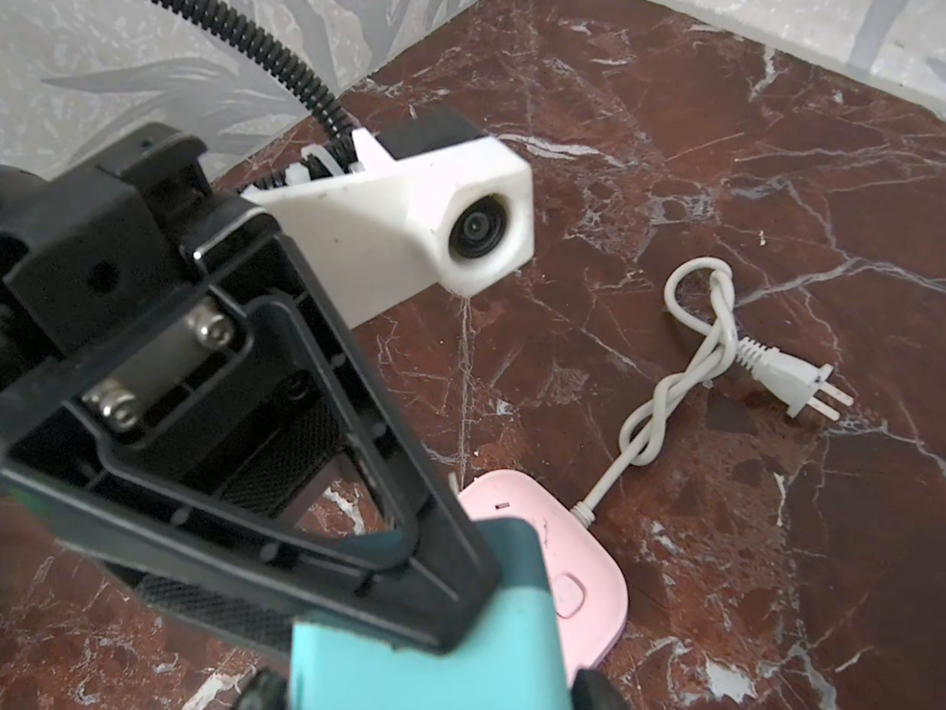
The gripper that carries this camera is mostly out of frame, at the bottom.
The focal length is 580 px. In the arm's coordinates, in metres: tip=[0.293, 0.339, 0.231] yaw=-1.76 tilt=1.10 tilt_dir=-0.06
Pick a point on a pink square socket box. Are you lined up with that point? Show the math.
Pink square socket box: pixel (505, 494)
Going straight down, the gripper lands at: (412, 695)
Error right in the image ≈ 0.003 m
Error up in the image ≈ 0.111 m
Image right, in the arm's axes = (cos(yaw), sin(yaw)) = (cos(-1.76), sin(-1.76)) = (-0.188, -0.982)
Image up, in the arm's axes = (-sin(yaw), cos(yaw)) = (0.982, -0.188)
Move = error right × image right + error up × image up = 0.003 × (-0.188, -0.982) + 0.111 × (0.982, -0.188) = (0.108, -0.024) m
Target = tip + move = (0.293, 0.339) + (0.108, -0.024) = (0.401, 0.315) m
Length of the move = √(0.108² + (-0.024)²) = 0.111 m
Lined up (within 0.02 m)? 0.111 ≥ 0.02, so no
